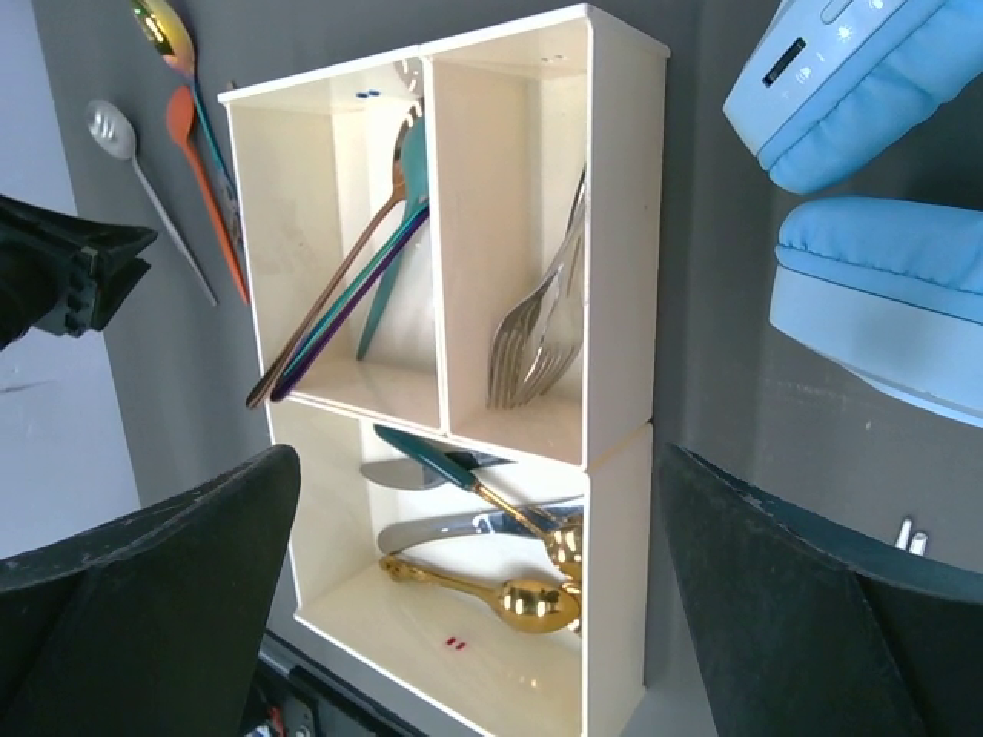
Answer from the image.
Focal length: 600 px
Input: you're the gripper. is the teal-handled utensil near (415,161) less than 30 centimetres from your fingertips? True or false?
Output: True
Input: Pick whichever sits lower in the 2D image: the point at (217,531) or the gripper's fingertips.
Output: The point at (217,531)
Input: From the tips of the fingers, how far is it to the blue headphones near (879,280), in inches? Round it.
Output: Around 4 inches
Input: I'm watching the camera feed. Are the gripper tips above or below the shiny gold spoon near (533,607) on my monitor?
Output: Above
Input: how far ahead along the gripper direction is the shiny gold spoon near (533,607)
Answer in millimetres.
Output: Around 41 millimetres
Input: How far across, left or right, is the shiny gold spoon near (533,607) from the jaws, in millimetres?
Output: Right 29 millimetres
